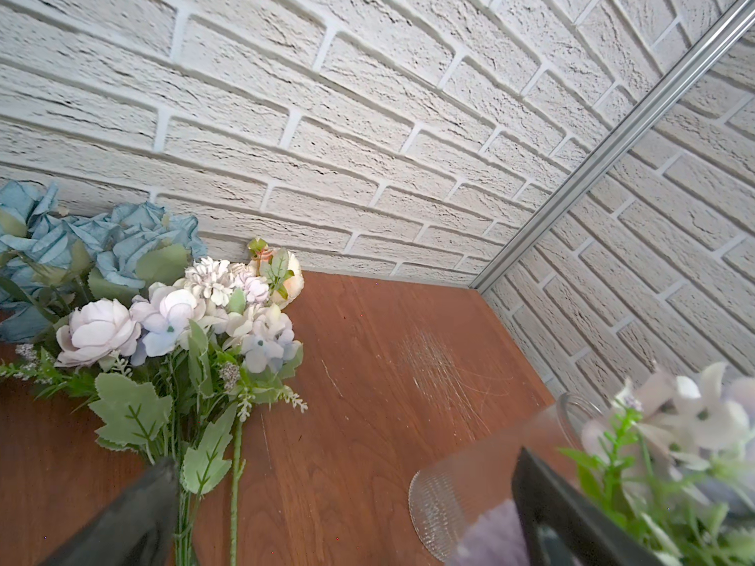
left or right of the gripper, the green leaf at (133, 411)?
Left, that's it.
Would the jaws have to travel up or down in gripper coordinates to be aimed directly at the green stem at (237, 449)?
In the gripper's own frame, the vertical direction toward the green stem at (237, 449) is down.
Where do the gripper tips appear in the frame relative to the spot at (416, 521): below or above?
The gripper tips appear above the spot at (416, 521) in the frame.
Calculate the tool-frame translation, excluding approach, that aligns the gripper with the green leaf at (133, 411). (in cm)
Aligning the claw with the green leaf at (133, 411) in the tool frame takes 14.7 cm to the left and 9.5 cm down.
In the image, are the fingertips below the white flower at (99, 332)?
Yes.
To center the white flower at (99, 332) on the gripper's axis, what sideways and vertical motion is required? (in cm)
Go 16.1 cm to the left and 4.2 cm down.
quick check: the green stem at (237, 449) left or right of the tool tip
The green stem at (237, 449)? left.
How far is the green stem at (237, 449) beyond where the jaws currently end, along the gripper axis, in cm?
Roughly 14.8 cm ahead of the tips.
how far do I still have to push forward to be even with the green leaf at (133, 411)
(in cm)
Approximately 11.1 cm.
